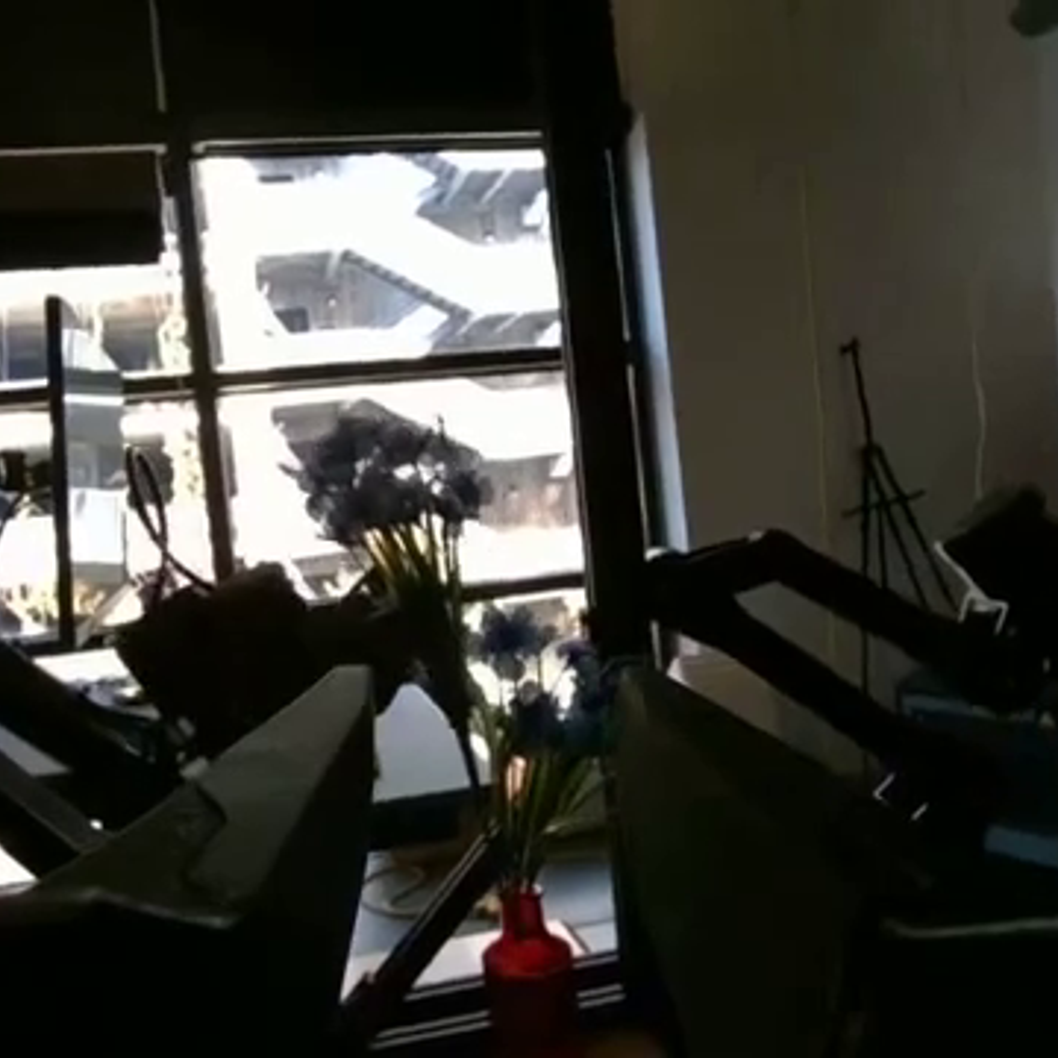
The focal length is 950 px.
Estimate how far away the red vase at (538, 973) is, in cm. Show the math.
Actual size ≈ 5.6 cm
Edge pixels: (487, 978), (571, 970)
Apparent size = √((571 - 487)² + (978 - 970)²) = 84 px
Distance from the camera = focal length · actual size / apparent size = 950 · 5.6 / 84 = 63.3 cm
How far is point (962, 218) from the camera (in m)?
3.090
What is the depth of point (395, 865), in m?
1.031
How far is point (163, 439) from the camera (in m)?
3.250
